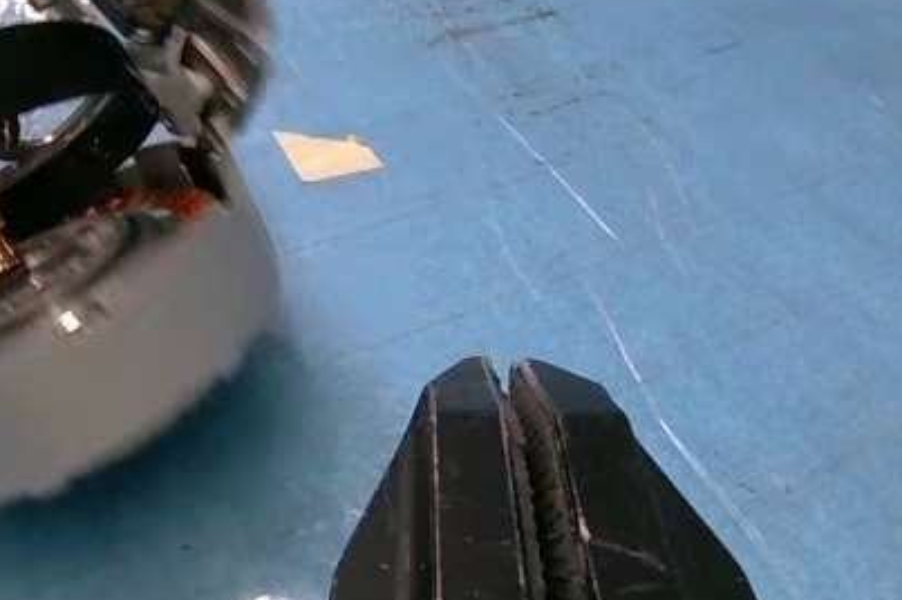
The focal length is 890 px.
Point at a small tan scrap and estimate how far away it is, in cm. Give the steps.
Pixel: (327, 155)
Edge pixels: (287, 157), (379, 157)
Apparent size = 379 − 287 = 92 px
Actual size ≈ 2.8 cm
Distance = focal length × actual size / apparent size = 890 × 2.8 / 92 = 27.1 cm
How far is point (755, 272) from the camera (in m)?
0.24
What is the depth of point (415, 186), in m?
0.26
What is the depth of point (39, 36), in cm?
13.3
